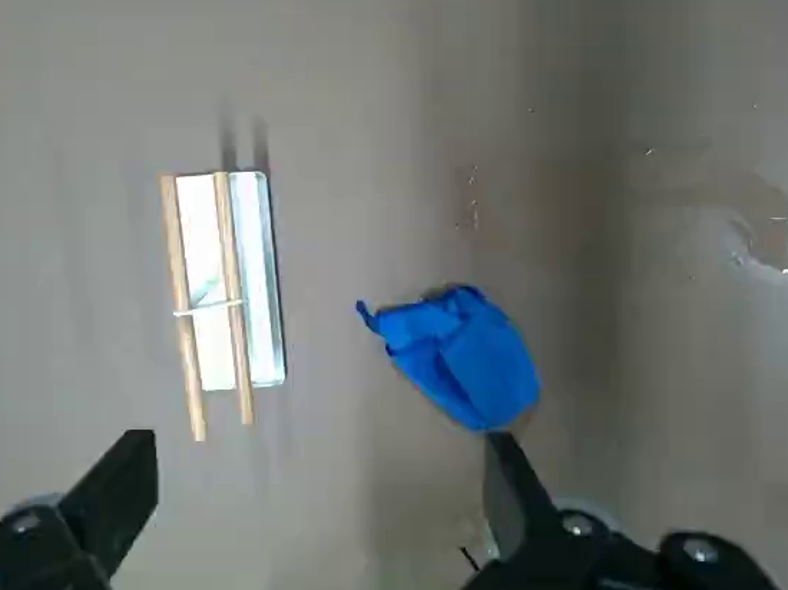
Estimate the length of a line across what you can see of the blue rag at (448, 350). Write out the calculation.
Actual span ≈ 12.4 cm
Endpoints: (413, 378), (501, 309)
Span in pixels = √((501 − 413)² + (378 − 309)²) = 112 px
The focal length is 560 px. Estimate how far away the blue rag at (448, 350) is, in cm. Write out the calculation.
Distance = focal length × actual span ÷ span in pixels = 560 × 12.4 ÷ 112 = 62.0 cm
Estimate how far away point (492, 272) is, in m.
0.625
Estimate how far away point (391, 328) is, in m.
0.615
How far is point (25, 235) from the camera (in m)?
0.610
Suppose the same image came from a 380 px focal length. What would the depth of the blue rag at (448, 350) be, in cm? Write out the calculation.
Distance = focal length × actual span ÷ span in pixels = 380 × 12.4 ÷ 112 = 42.1 cm
